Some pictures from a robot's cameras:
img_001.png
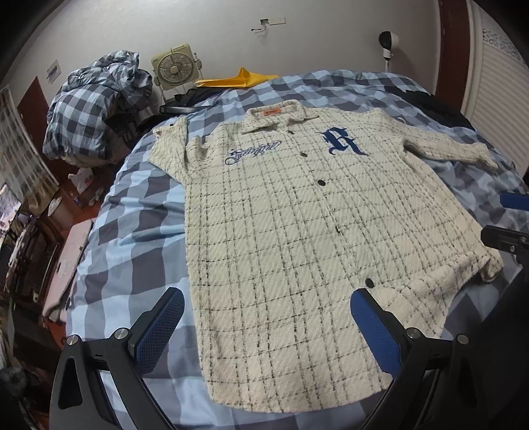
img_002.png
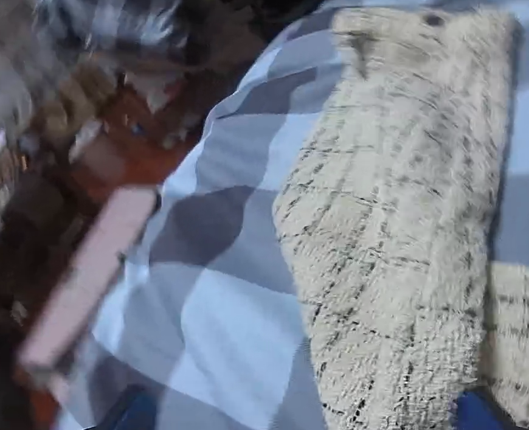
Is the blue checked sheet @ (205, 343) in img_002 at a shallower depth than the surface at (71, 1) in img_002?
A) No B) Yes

B

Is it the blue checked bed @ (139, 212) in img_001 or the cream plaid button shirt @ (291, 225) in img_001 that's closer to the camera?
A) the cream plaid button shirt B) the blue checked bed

A

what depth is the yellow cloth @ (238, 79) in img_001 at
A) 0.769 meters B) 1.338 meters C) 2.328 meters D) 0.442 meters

A

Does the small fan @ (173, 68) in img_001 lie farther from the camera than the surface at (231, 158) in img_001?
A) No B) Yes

B

